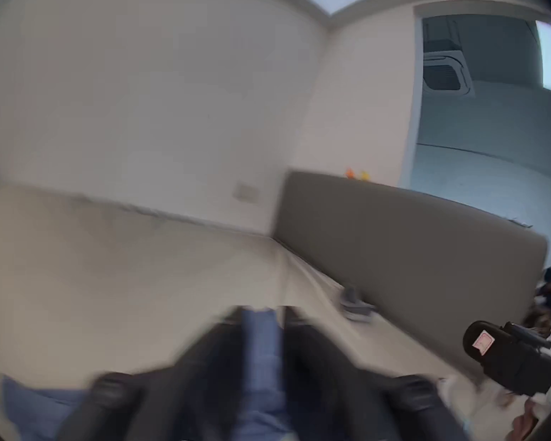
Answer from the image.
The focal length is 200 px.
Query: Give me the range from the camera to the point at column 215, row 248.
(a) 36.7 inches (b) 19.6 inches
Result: a
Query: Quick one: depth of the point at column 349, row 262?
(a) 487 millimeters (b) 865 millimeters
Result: b
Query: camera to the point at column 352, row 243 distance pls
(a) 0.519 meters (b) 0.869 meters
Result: b
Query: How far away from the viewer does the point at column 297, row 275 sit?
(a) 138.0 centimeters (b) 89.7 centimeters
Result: b
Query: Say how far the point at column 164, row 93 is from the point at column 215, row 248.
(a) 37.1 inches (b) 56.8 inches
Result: a
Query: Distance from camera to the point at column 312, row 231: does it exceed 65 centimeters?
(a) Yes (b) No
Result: a
